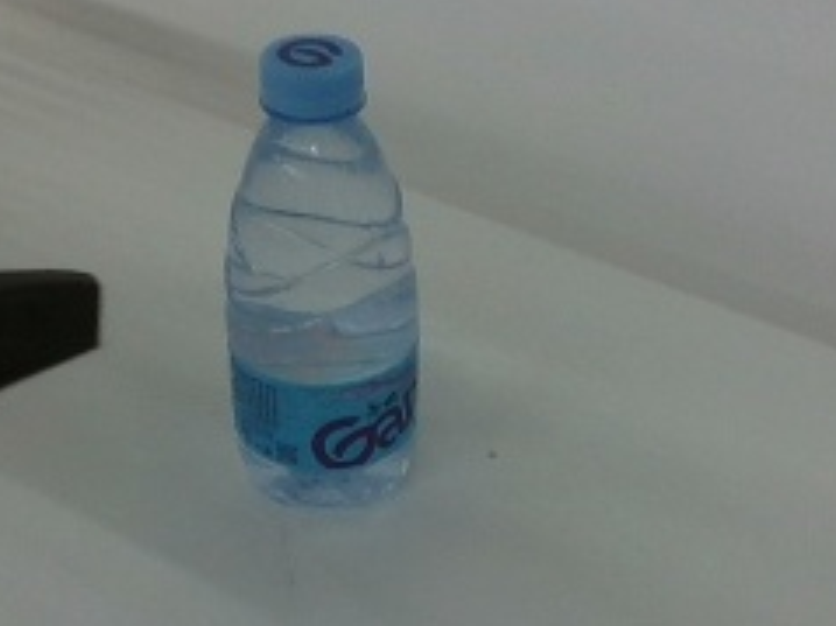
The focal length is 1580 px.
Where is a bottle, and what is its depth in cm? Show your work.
Location: (323, 292)
Edges: (306, 35), (332, 503)
Apparent span = sqrt((332 - 306)**2 + (503 - 35)**2) = 469 px
True span ~ 16.4 cm
Depth = focal length * true span / apparent span = 1580 * 16.4 / 469 = 55.2 cm
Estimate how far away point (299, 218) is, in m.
0.50
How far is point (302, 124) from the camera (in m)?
0.49
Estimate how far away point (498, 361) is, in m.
0.64
